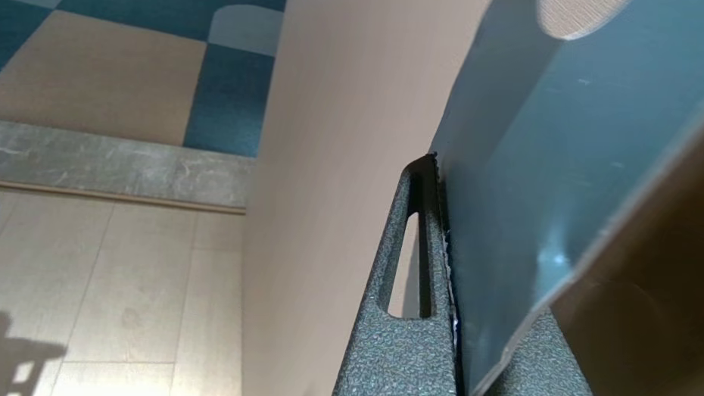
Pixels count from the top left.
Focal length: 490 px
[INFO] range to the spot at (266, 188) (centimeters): 92.3
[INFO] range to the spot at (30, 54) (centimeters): 160.4
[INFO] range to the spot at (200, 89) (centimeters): 168.1
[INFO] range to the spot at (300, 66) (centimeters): 70.6
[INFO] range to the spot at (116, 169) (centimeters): 131.0
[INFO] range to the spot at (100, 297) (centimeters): 104.9
